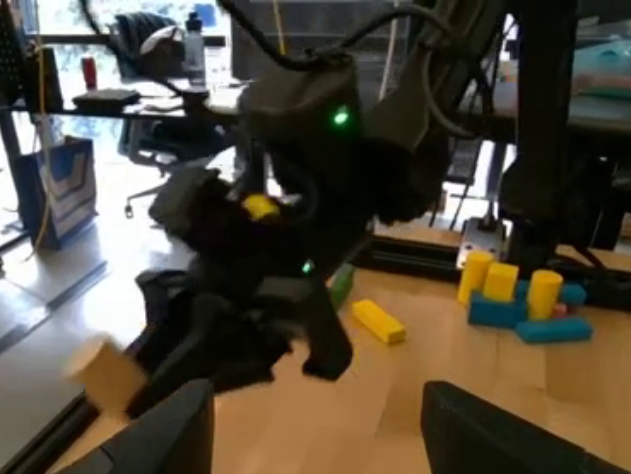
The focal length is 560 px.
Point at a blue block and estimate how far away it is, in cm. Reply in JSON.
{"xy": [560, 331], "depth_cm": 58.2}
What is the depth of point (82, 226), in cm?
293.8
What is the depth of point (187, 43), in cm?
242.4
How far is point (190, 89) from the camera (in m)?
1.999
